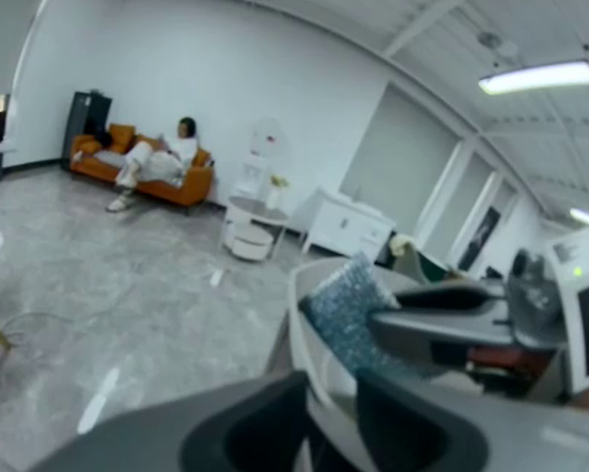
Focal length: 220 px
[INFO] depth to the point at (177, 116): 2433 mm
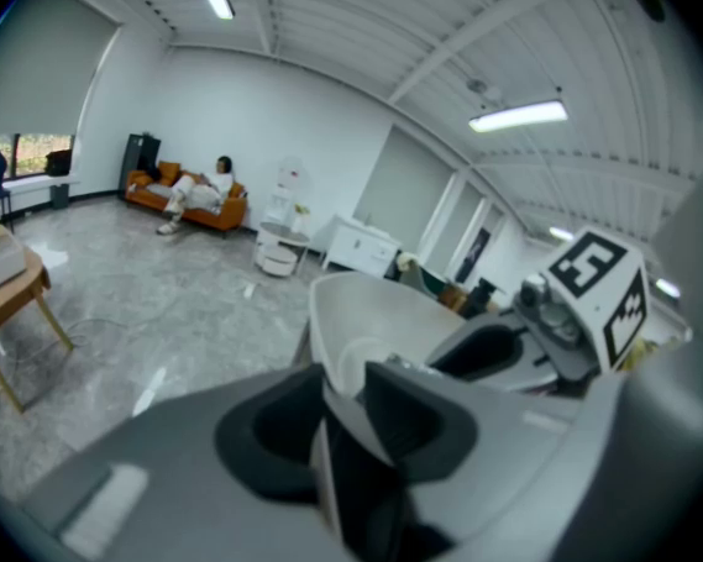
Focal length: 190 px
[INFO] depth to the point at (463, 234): 3464 mm
